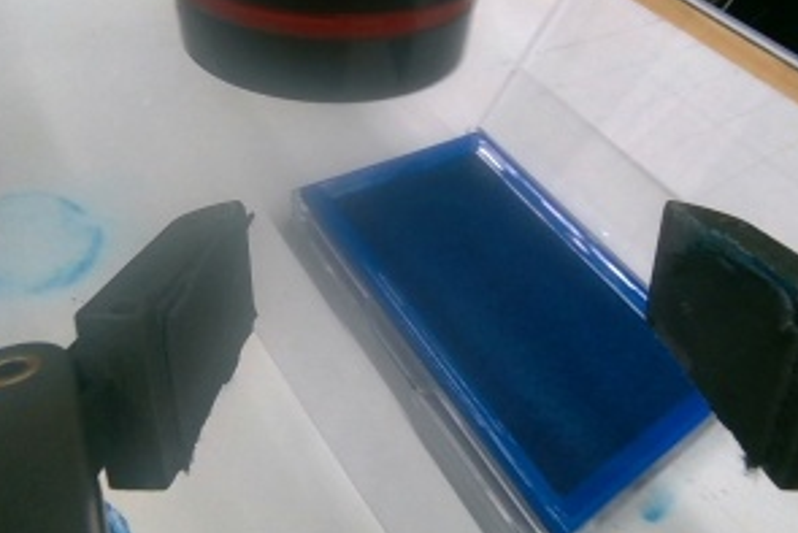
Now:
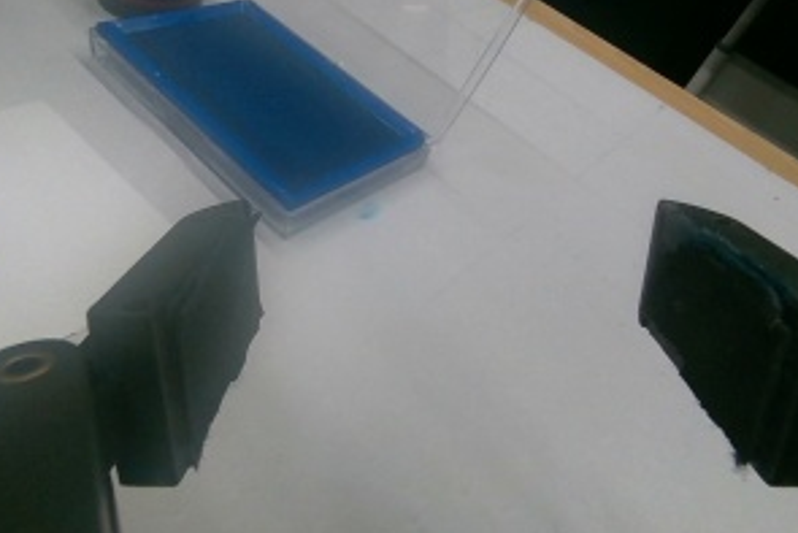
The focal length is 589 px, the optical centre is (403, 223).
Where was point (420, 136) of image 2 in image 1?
hidden
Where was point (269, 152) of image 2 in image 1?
[522, 419]
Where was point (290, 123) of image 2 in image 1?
[548, 356]
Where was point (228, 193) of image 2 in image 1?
[459, 467]
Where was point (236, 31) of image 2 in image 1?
[467, 184]
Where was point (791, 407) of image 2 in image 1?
on the gripper
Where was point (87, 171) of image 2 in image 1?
[280, 427]
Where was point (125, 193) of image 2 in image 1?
[326, 469]
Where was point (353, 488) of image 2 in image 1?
out of view
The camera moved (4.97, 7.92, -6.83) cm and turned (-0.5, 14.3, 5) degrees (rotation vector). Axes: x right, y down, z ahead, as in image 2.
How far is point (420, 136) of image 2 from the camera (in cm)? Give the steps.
Same point in image 1: hidden, so can't triangulate
Estimated depth ≈ 26.9 cm
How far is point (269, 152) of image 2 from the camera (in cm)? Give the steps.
Same point in image 1: (522, 419)
Lens distortion: small
Without the rotation = (522, 419) rotated by (0.5, -14.3, -5) degrees = (389, 405)
Parallax in y = 405 - 152 = 253 px
Pixels from centre = 405 - 223 = 182 px
Depth = (focal length × move down - pixels from centre × move ahead) / parallax = (589 × 7.92 - 182 × (-6.83)) / 253 = (4664.88 - (-1243.06)) / 253 = 5907.94 / 253 = 23.4 cm
